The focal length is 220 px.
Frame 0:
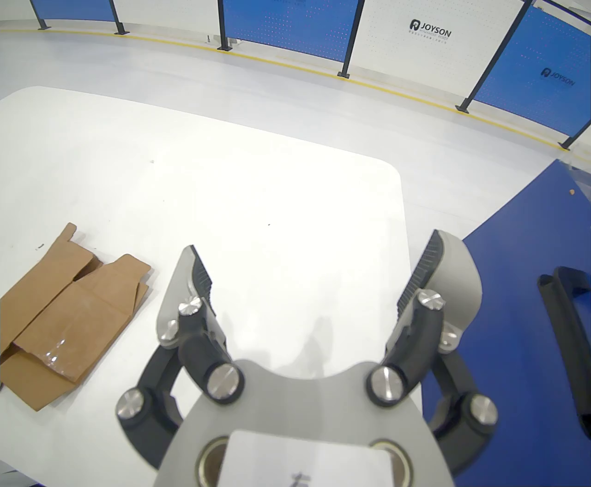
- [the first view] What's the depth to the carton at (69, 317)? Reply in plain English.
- The carton at (69, 317) sits about 0.22 m away.
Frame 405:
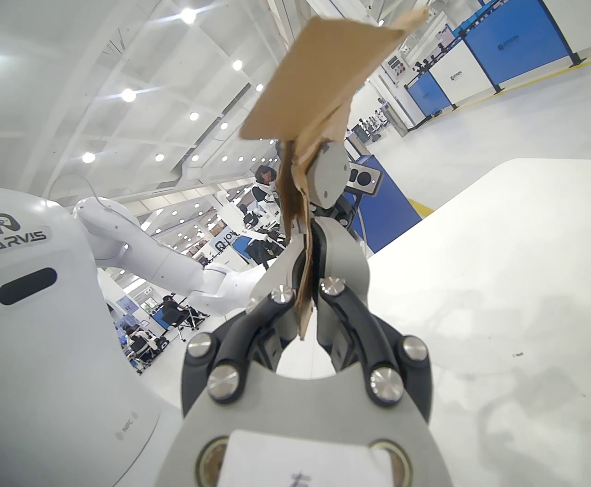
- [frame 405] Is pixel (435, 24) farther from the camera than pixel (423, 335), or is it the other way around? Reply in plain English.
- Probably pixel (435, 24).
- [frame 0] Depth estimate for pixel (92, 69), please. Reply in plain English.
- It's 1.98 m away.
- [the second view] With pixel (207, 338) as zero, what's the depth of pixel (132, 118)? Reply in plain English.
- The gap is 3.95 m.
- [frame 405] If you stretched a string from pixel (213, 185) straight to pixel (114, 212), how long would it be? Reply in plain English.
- It comes to 7.05 m.
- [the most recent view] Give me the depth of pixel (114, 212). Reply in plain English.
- It's 0.45 m away.
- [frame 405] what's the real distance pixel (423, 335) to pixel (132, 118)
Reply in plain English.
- ~5.54 m
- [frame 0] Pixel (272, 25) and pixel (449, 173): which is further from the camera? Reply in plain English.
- pixel (272, 25)
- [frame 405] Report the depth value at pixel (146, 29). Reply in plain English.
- Roughly 3.03 m.
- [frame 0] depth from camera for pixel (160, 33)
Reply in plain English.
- I'd estimate 2.50 m.
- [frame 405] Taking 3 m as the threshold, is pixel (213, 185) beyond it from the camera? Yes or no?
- Yes.
